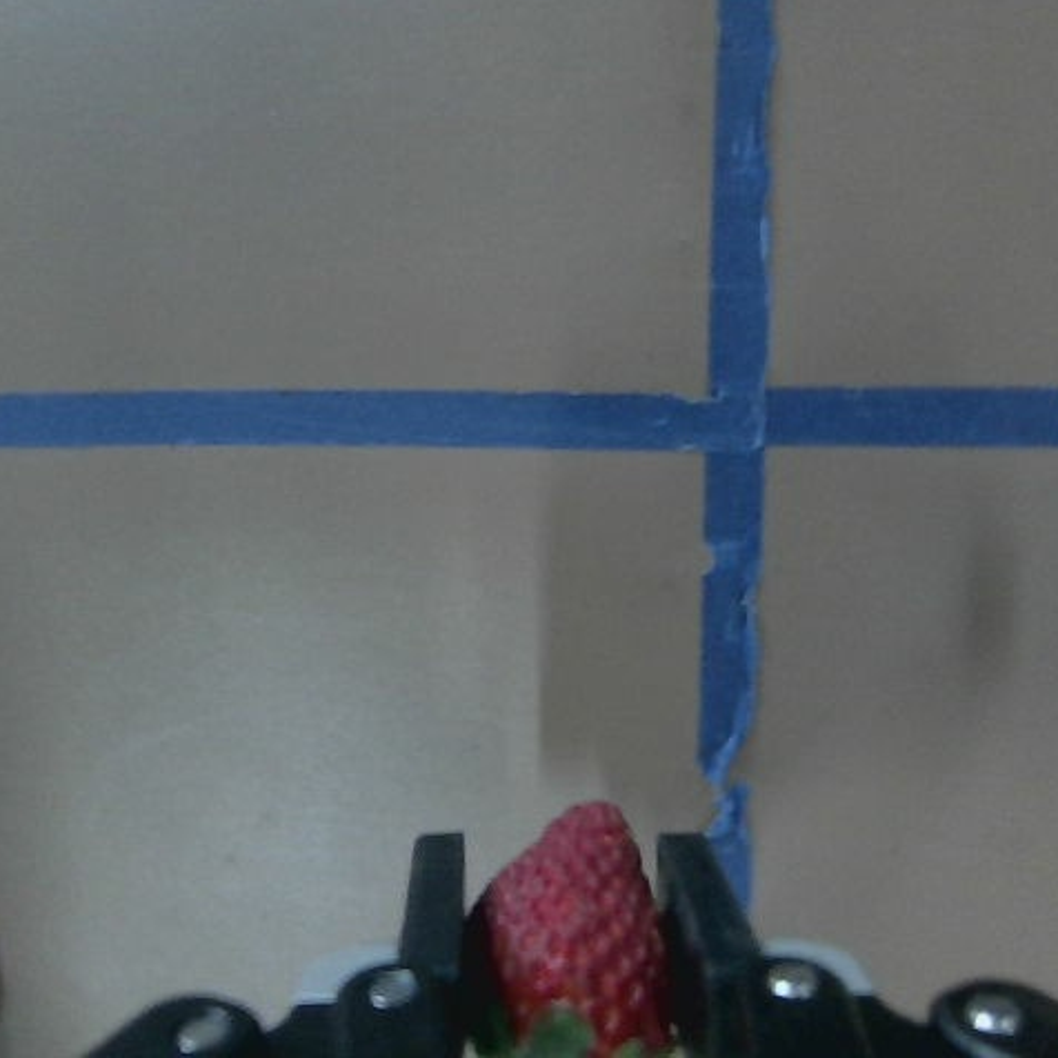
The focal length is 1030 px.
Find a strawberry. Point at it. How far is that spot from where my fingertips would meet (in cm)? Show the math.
Where the fingertips would meet: at (561, 899), depth: about 16.0 cm
Strawberry: at (565, 914), depth: about 13.2 cm
Forward = object depth - fingertip depth = 13.2 - 16.0 = -2.8 cm
Right of the fingertips: about -0.2 cm
Down from the fingertips: about -0.8 cm
Distance = sqrt(forward^2 + right^2 + down^2) = sqrt((-2.8)^2 + (-0.2)^2 + (-0.8)^2) = 2.9 cm
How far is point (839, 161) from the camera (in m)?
0.169
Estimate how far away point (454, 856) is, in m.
0.150
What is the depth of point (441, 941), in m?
0.126
